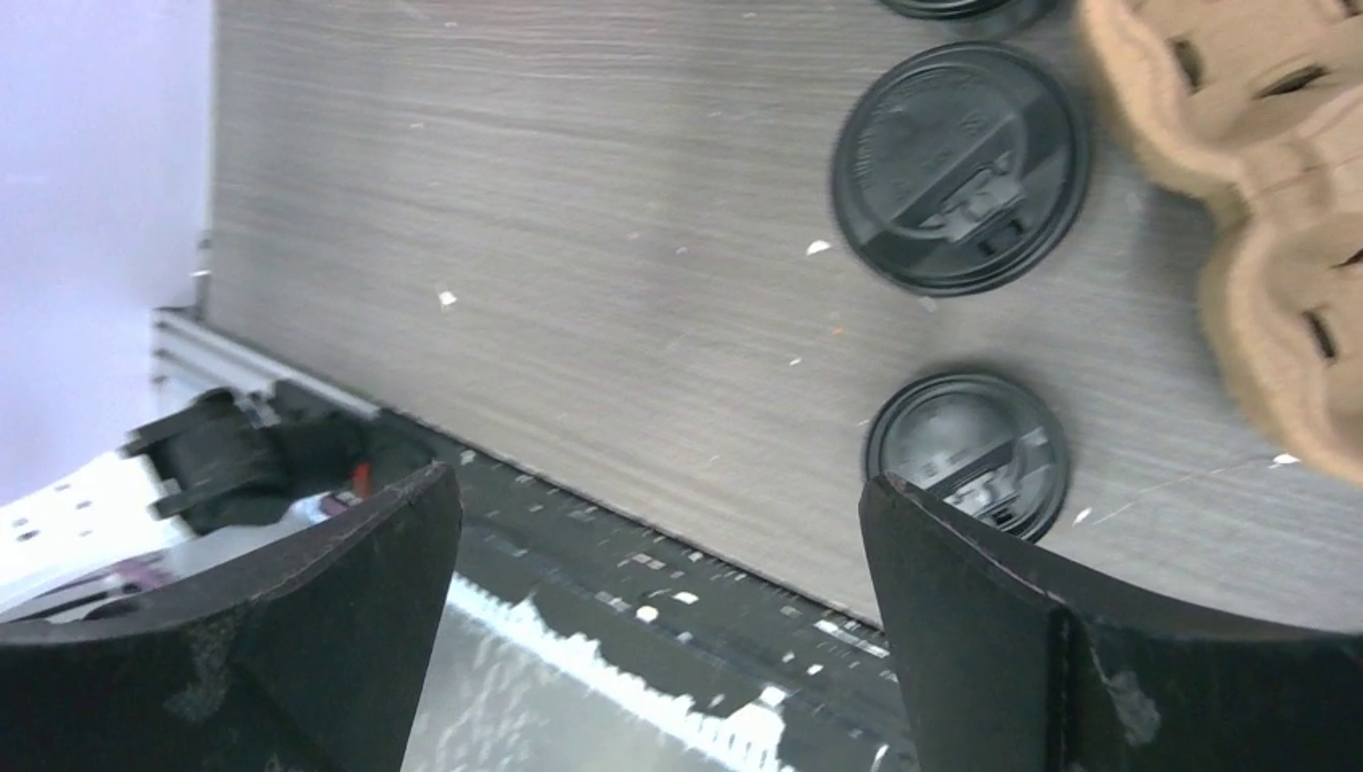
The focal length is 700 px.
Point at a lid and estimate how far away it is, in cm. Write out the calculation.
Location: (963, 143)
Edge pixels: (875, 84), (1045, 255)
Size in pixels = √((1045 − 875)² + (255 − 84)²) = 241 px
Real size ≈ 8.7 cm
Distance = focal length × real size / size in pixels = 700 × 8.7 / 241 = 25.3 cm
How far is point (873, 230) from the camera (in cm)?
26.0
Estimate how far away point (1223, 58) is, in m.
0.250
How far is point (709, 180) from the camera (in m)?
0.400
